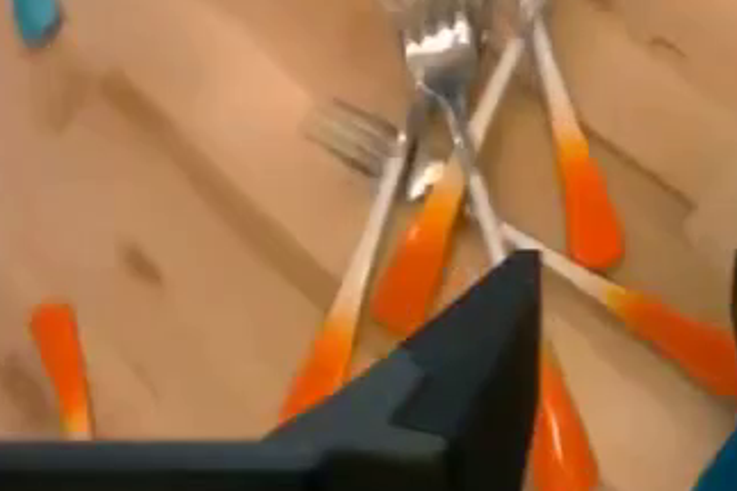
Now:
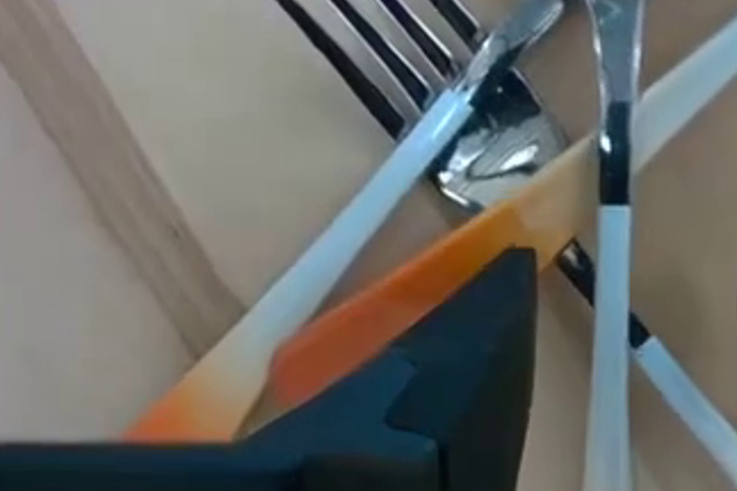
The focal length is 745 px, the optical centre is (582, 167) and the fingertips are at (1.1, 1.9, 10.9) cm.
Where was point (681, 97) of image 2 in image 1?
[477, 120]
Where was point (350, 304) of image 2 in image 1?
[388, 265]
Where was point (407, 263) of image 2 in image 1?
[405, 237]
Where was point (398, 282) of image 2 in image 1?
[406, 246]
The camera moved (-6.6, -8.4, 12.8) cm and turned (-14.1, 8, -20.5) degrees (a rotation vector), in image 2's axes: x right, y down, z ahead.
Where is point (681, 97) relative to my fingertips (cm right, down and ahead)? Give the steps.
In image 1: (477, 120)
Lens distortion: small
Corrected for the turn = (477, 120) rotated by (14.1, -8, 20.5) degrees = (421, -129)
Disparity in x = 421 - 681 = -260 px
Pixels from centre = 421 - 582 = -161 px
Depth = (focal length * move right - pixels from centre * move ahead) / disparity = (745 * (-6.6) - (-161) * 12.8) / (-260) = (-4917 - (-2060.8)) / (-260) = -2856.2 / (-260) = 11.0 cm
Right of the camera = (x - centre x) * depth / focal length = (681 - 582) * 11.0 / 745 = 1.5 cm
Down from the camera = (y - centre y) * depth / focal length = (97 - 167) * 11.0 / 745 = -1.0 cm
Offset = (right, down, depth) - fingertips = (1.5, -1.0, 11.0) - (1.1, 1.9, 10.9) = (0.4, -2.9, 0.1) cm
Would the fingertips close on that exact spot? no
